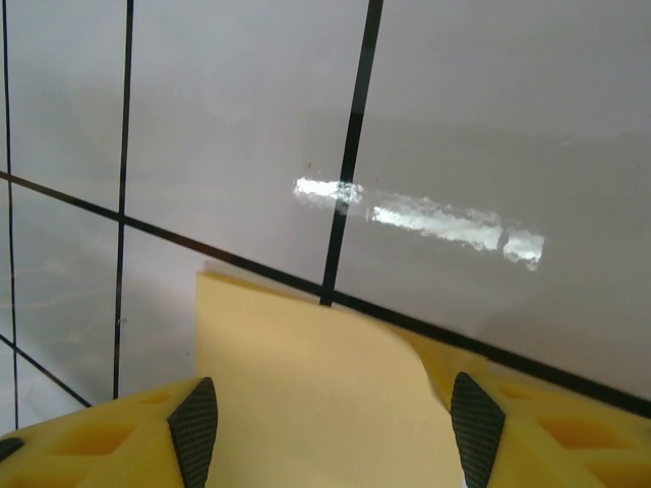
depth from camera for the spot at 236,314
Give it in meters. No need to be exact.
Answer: That's 0.14 m.
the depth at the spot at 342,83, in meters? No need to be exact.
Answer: Somewhere near 0.11 m.
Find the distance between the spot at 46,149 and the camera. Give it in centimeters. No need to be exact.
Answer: Around 19 cm.
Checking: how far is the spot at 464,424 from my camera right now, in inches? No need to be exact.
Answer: 3 in, roughly.
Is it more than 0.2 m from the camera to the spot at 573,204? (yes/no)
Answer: No.
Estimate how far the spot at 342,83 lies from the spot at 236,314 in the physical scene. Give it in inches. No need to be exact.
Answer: Straight line: 3 in.
